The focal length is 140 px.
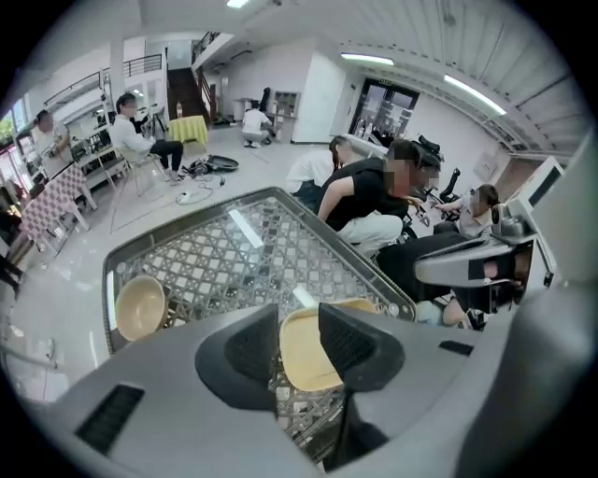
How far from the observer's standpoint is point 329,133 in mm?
3572

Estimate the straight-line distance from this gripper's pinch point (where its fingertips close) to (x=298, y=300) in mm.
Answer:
184

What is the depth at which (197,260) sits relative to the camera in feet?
0.938

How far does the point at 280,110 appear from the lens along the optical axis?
2.808 m

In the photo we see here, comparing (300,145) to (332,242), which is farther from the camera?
(300,145)

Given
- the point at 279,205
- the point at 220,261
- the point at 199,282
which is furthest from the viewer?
the point at 279,205

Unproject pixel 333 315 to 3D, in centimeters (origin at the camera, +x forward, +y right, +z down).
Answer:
(7.8, 2.3, 4.9)

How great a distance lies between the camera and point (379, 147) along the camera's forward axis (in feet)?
4.960

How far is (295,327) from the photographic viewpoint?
212 millimetres

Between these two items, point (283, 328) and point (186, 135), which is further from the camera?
point (186, 135)

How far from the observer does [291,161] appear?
2.416m

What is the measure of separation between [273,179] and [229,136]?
2.342m

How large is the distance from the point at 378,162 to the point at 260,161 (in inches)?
82.00

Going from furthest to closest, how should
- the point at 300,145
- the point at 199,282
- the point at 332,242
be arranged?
the point at 300,145 > the point at 332,242 > the point at 199,282

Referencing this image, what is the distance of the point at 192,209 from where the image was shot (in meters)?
1.221

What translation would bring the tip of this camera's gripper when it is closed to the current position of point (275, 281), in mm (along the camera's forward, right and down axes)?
(184, -54, 45)

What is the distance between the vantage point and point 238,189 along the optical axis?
1560 millimetres

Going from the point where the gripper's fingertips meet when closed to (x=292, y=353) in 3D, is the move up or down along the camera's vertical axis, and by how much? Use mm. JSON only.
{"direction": "down", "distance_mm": 133}

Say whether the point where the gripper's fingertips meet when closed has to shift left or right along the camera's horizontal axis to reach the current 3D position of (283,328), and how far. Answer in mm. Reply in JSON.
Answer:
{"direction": "left", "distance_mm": 27}

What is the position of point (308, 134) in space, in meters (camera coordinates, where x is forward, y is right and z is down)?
(3.241, 0.328, -2.687)

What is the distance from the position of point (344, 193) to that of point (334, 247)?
1.294 feet

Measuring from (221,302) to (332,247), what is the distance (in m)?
0.295

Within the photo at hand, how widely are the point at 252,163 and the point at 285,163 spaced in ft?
1.836

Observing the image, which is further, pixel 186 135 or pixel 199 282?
pixel 186 135

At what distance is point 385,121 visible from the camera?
3.153 m

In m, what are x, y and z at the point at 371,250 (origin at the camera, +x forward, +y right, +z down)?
(0.875, 0.502, 0.097)

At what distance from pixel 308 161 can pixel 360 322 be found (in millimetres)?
1291
